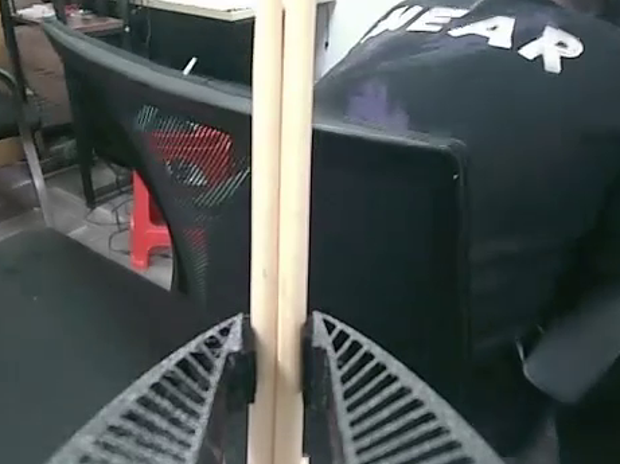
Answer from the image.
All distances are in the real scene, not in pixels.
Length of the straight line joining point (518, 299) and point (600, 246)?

16.6cm

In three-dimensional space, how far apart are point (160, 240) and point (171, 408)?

174.2cm

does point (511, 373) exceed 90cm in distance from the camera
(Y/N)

N

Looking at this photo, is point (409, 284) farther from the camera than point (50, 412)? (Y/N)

Y

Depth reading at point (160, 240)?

179.0cm

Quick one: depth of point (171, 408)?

9.9cm

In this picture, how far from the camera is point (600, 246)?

76.5cm

